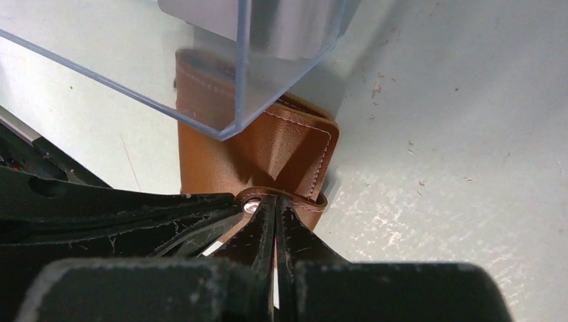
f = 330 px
Operator: Given pixel <7, 106> and pixel <399, 44>, return the one farther from the camera.
Robot: Pixel <7, 106>.
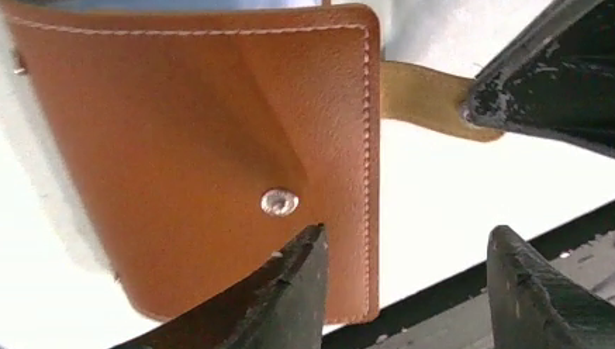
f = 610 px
Operator: Given pixel <73, 65> and pixel <482, 125>, return the one farther from the camera.
Robot: Pixel <482, 125>.
